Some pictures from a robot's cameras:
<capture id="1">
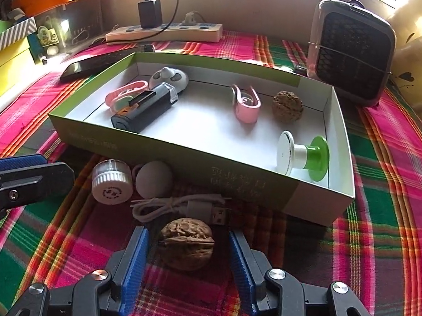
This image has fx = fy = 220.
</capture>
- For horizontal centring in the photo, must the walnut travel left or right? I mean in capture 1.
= left
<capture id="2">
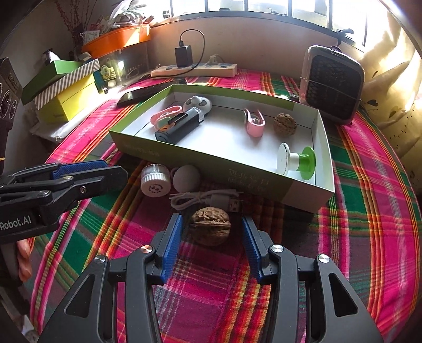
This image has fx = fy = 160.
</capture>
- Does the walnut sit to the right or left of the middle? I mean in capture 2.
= right
